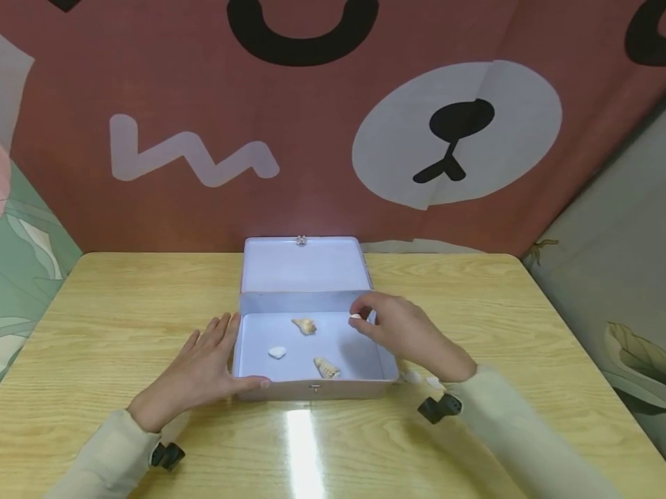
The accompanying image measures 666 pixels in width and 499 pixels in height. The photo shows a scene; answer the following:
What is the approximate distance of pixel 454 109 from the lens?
535 mm

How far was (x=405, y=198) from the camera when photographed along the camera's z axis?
65.6 centimetres

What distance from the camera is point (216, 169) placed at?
0.546m

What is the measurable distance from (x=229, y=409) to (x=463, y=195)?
593 mm

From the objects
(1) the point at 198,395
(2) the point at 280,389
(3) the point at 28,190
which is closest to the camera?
(1) the point at 198,395

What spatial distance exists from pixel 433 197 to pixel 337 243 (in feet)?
0.696

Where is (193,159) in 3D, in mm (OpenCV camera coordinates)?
(-236, -170, 529)

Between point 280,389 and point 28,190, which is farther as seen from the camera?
point 28,190

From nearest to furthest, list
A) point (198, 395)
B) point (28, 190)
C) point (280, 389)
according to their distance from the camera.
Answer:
point (198, 395)
point (280, 389)
point (28, 190)

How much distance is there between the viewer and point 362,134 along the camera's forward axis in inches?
21.55

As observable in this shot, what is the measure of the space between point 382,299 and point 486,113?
36.7 centimetres

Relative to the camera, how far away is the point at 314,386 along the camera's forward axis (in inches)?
18.81

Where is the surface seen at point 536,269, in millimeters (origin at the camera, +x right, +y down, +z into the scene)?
(445, 48, 799)

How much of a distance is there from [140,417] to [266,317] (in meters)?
0.287

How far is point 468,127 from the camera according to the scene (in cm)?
56.5

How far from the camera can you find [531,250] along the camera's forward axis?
806 millimetres

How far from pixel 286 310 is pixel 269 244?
0.584ft

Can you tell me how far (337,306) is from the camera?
62.4cm

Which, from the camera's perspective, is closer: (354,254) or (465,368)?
(465,368)

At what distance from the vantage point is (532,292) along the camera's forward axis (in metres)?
0.745

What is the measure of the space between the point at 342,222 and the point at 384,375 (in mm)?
334

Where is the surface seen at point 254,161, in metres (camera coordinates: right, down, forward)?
(-0.134, -0.166, 0.544)

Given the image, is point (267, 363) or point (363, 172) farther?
point (363, 172)
